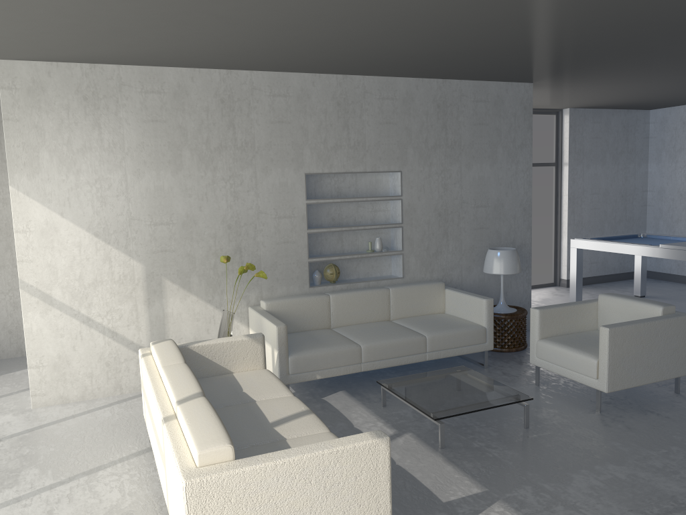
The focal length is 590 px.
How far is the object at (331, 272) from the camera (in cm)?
533.9
